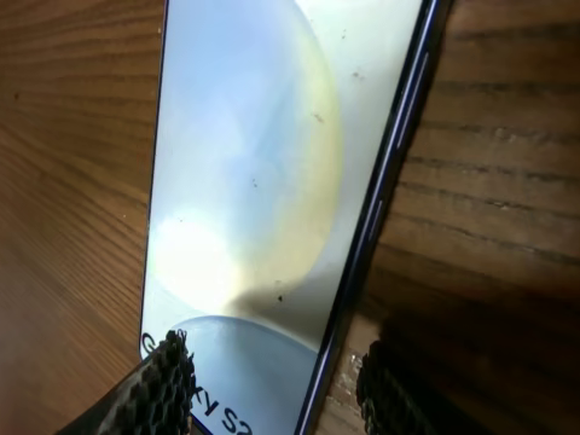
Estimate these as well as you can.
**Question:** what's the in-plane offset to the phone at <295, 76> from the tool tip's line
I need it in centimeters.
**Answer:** 0.2 cm to the right; 6.3 cm up

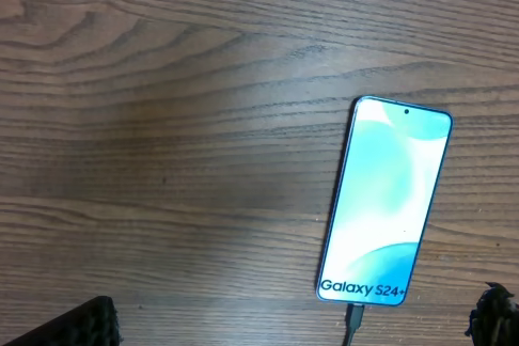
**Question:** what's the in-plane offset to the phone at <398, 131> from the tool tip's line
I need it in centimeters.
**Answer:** 8.0 cm to the right; 0.3 cm up

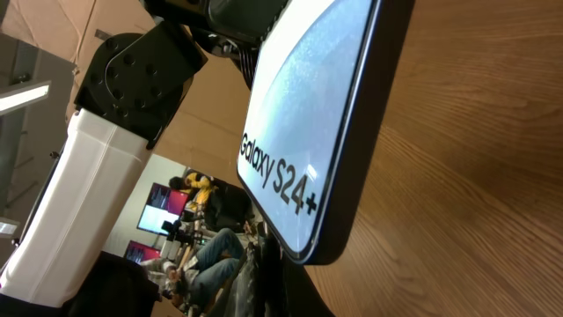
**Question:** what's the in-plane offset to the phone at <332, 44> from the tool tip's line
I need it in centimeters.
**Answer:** 1.1 cm to the right; 6.8 cm up

